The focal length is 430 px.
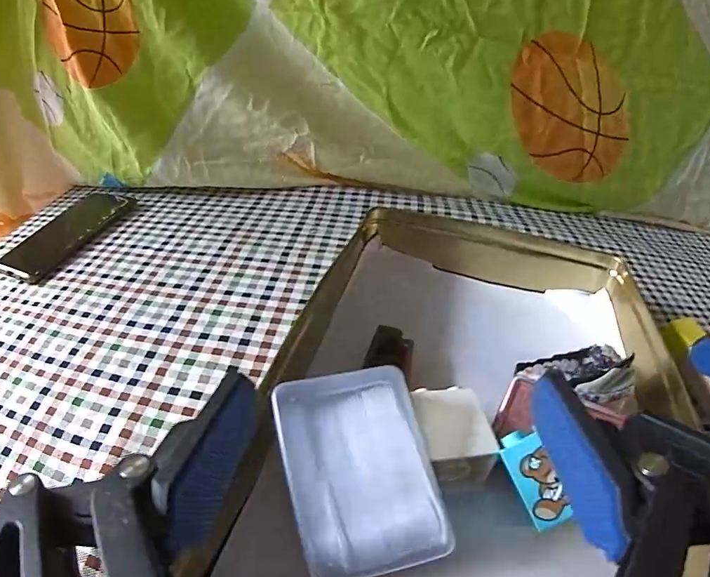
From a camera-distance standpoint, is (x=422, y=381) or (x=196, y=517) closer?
(x=196, y=517)

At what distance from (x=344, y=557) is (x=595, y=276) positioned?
264mm

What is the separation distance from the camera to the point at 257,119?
0.399 metres

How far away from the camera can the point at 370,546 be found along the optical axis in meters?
0.123

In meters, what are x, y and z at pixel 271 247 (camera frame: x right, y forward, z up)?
(-0.070, 0.353, 0.034)

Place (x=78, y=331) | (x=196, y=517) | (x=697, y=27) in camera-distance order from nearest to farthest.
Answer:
(x=196, y=517), (x=78, y=331), (x=697, y=27)

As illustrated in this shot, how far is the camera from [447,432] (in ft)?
0.540

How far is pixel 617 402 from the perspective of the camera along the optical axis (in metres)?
0.179

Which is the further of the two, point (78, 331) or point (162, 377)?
point (78, 331)

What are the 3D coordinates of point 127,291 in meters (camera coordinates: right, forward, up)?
(-0.169, 0.287, -0.004)

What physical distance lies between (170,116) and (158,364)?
0.895 feet

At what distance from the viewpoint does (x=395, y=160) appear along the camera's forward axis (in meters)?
0.434

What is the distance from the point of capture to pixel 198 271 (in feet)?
1.038

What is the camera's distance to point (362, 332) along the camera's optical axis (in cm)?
25.2

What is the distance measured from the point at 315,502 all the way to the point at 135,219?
347 millimetres

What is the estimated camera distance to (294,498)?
0.439 feet

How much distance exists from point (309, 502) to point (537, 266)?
0.239 m

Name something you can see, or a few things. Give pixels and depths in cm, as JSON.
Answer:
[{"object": "blue bear block", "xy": [534, 481], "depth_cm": 14.7}, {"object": "pink tin", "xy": [513, 403], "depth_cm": 18.3}, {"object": "white dish", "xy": [359, 477], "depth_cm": 14.2}]
